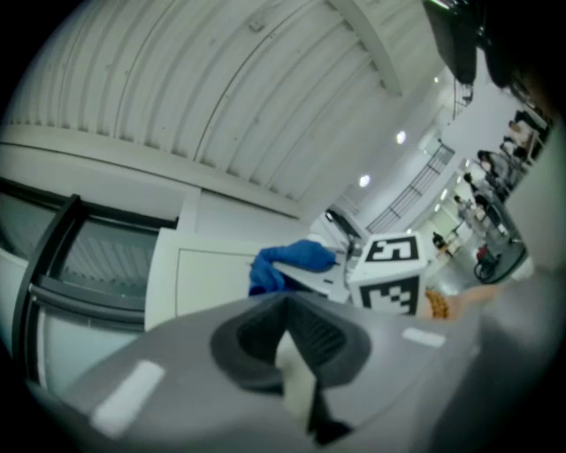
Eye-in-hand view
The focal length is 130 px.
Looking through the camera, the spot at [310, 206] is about 154.2 cm away.
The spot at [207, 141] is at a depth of 84.8 cm.
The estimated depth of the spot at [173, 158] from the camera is 78.4 cm.
